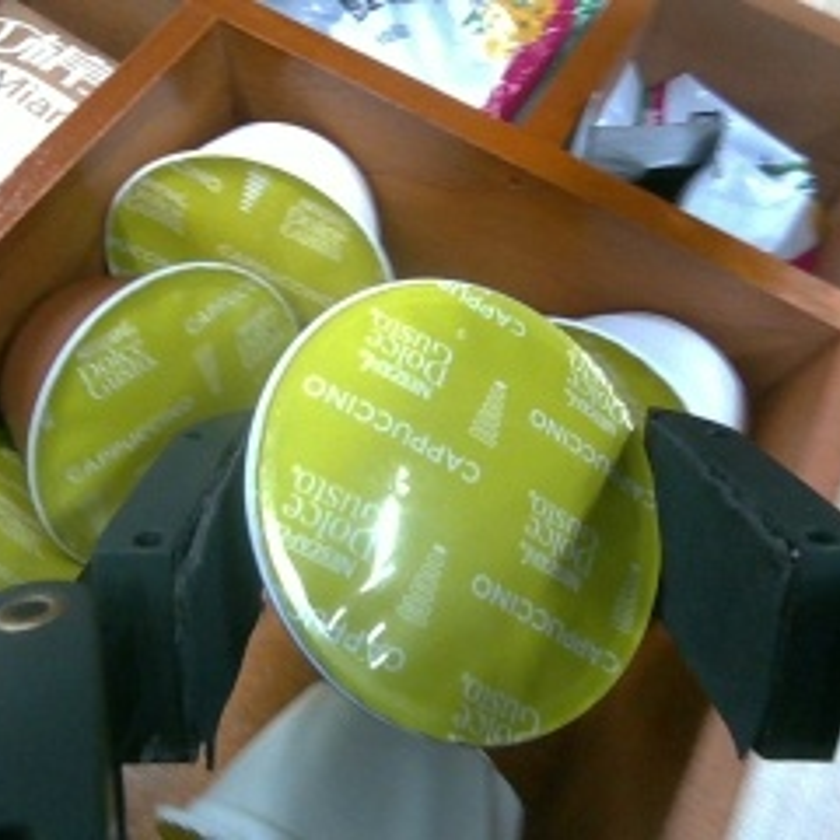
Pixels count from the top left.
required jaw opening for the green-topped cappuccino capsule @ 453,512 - 1.8 in.
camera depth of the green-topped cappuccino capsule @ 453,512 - 3.1 in.
